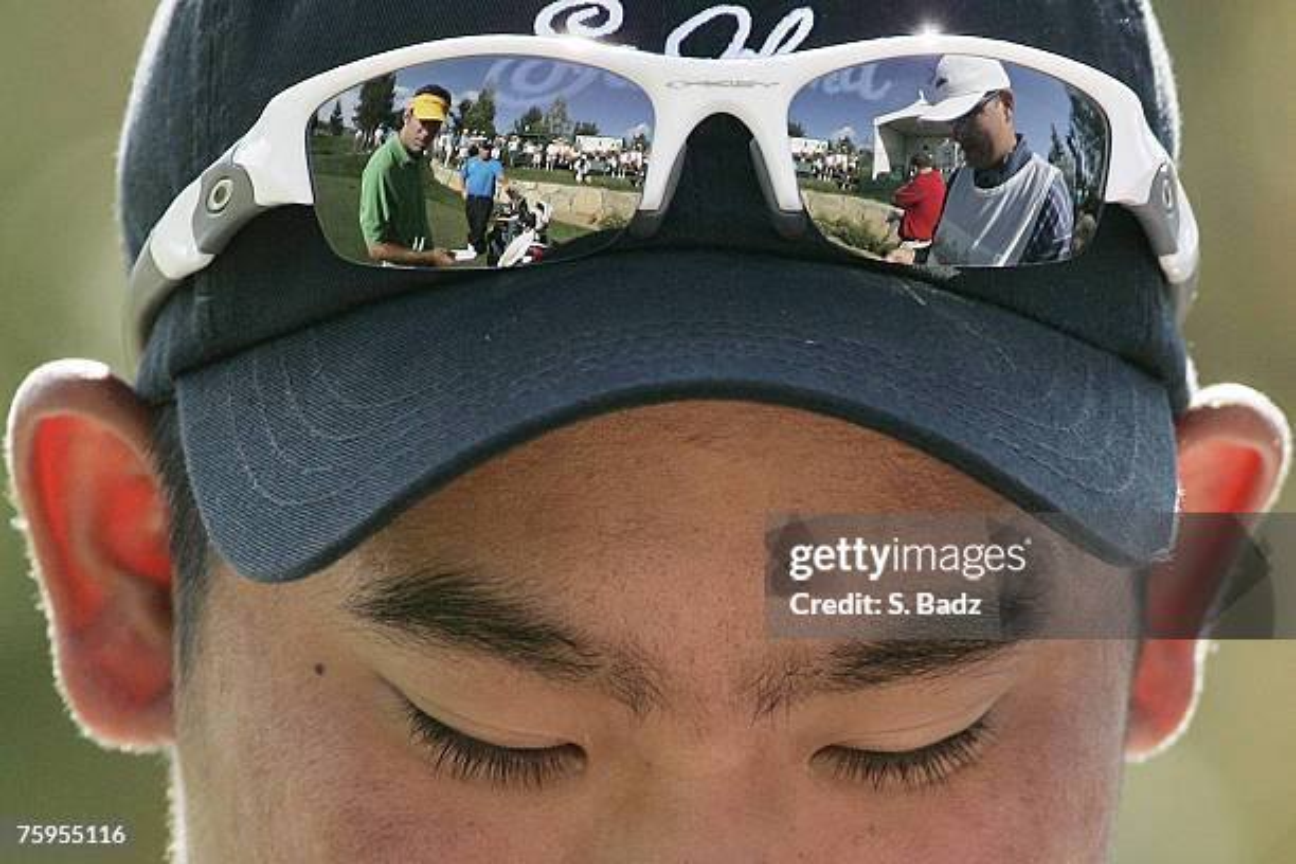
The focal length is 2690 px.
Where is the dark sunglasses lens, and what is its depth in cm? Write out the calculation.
Position in the image: (481, 162)
Edge pixels: (312, 178), (651, 145)
Span in pixels = √((651 - 312)² + (178 - 145)²) = 341 px
Physical span ≈ 4.9 cm
Depth = focal length × physical span / span in pixels = 2690 × 4.9 / 341 = 38.7 cm
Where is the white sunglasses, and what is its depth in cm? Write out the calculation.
Position in the image: (630, 136)
Edge pixels: (172, 204), (1163, 153)
Span in pixels = √((1163 - 172)² + (204 - 153)²) = 992 px
Physical span ≈ 14.5 cm
Depth = focal length × physical span / span in pixels = 2690 × 14.5 / 992 = 39.3 cm
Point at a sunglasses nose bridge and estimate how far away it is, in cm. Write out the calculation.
Position in the image: (723, 149)
Edge pixels: (653, 162), (790, 164)
Span in pixels = √((790 - 653)² + (164 - 162)²) = 137 px
Physical span ≈ 2.0 cm
Depth = focal length × physical span / span in pixels = 2690 × 2.0 / 137 = 39.3 cm
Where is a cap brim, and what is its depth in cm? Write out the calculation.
Position in the image: (659, 346)
Edge pixels: (185, 405), (1159, 388)
Span in pixels = √((1159 - 185)² + (405 - 388)²) = 974 px
Physical span ≈ 13.9 cm
Depth = focal length × physical span / span in pixels = 2690 × 13.9 / 974 = 38.4 cm
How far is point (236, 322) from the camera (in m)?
0.412
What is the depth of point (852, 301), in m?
0.386
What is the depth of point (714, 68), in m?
0.380
